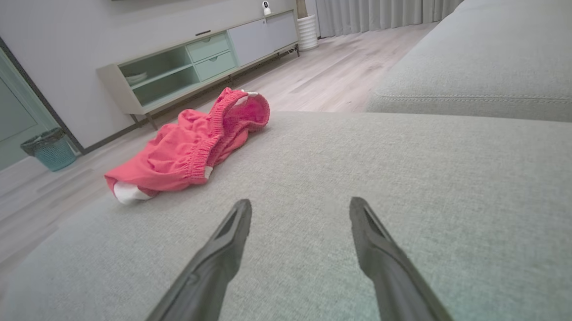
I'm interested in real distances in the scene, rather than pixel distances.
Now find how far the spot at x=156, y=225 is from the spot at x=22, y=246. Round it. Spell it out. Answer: one hundred thirty-three centimetres
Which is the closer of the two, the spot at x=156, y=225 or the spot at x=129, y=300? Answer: the spot at x=129, y=300
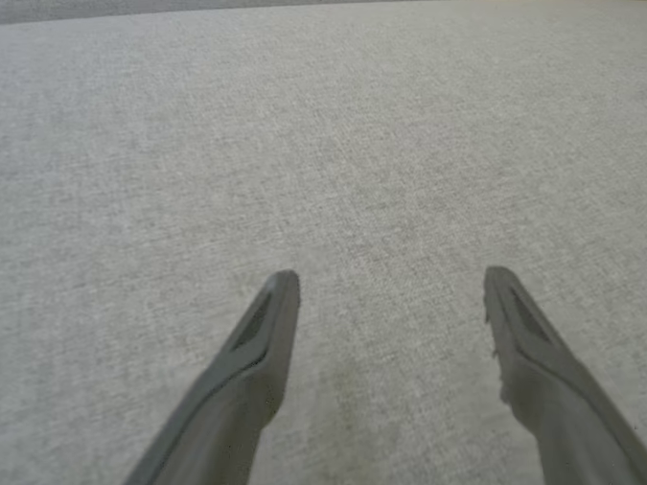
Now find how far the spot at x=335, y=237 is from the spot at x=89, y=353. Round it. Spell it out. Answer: seven centimetres
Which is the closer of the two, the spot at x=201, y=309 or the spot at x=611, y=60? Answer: the spot at x=201, y=309
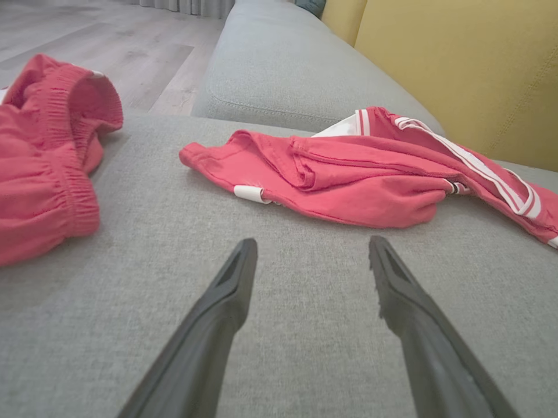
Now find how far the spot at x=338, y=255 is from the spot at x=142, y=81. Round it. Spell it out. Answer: one hundred fifty-five centimetres
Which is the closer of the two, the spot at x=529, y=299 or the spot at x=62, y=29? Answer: the spot at x=529, y=299
